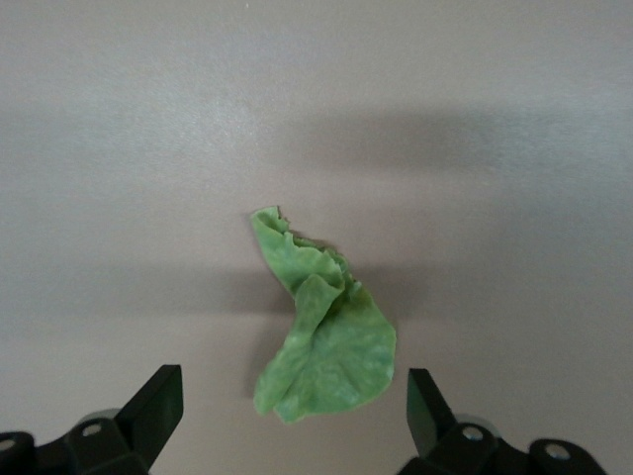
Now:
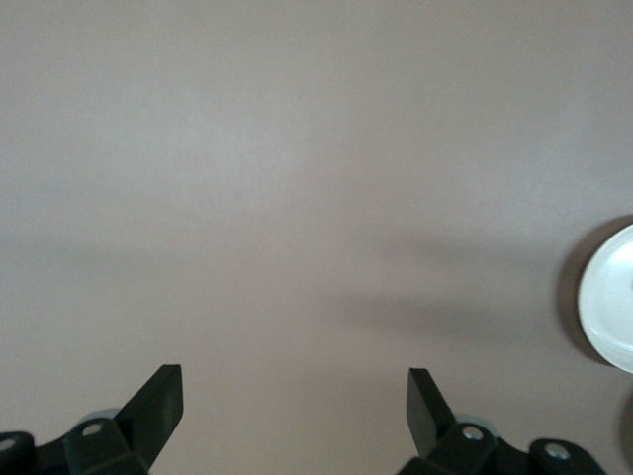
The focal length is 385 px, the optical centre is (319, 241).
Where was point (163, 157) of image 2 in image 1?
out of view
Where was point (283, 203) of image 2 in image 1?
[215, 323]
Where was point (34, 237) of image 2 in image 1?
out of view
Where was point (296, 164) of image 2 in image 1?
[226, 251]
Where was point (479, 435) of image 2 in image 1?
on the gripper
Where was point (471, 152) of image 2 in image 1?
[579, 186]
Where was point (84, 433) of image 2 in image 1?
on the gripper
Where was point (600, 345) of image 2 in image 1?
out of view
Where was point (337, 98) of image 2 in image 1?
[290, 105]
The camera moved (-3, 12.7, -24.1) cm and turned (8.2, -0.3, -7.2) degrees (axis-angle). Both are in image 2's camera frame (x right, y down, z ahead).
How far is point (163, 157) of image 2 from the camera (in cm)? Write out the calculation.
Match in image 1: out of view, so can't triangulate
Depth by eye ≈ 48.0 cm
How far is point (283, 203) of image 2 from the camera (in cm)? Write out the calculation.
Match in image 1: (215, 323)
Lens distortion: small
Corrected for the turn = (215, 323) rotated by (-8.2, 0.3, 7.2) degrees = (200, 368)
Disparity in y = 368 − 203 = 165 px
Pixels from centre = 368 − 241 = 127 px
Depth = (focal length × move down − pixels from centre × move ahead) / disparity = (385 × 12.7 − 127 × (-24.1)) / 165 = (4889.5 − (-3060.7)) / 165 = 7950.2 / 165 = 48.2 cm
